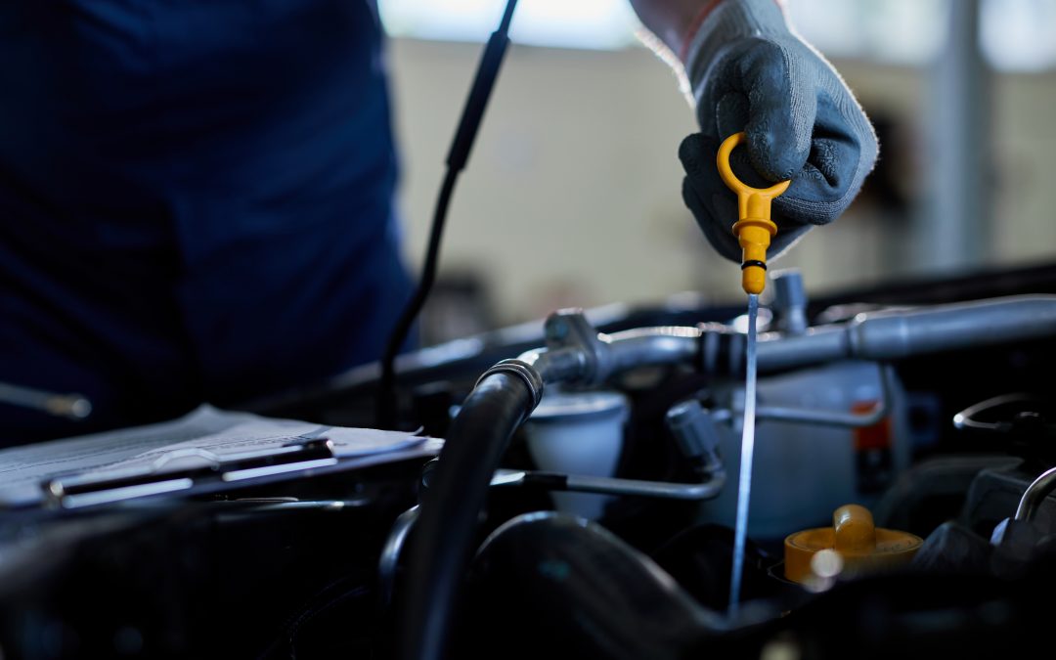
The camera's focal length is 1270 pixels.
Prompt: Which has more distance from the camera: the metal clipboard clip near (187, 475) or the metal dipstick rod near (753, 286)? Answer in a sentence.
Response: The metal dipstick rod is further away.

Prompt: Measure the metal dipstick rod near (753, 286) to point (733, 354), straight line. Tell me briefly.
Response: 11.6 centimetres or so.

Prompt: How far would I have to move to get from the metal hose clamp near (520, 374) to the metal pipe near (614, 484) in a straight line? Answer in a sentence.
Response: It comes to 10.1 centimetres.

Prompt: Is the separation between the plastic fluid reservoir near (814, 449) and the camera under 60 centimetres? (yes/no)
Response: No

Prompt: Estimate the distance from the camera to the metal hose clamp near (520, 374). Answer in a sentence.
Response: The camera is 69.4 centimetres from the metal hose clamp near (520, 374).

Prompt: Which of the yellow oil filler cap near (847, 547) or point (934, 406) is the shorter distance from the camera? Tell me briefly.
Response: the yellow oil filler cap near (847, 547)

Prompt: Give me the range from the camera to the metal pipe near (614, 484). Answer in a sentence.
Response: The depth is 74.7 centimetres.

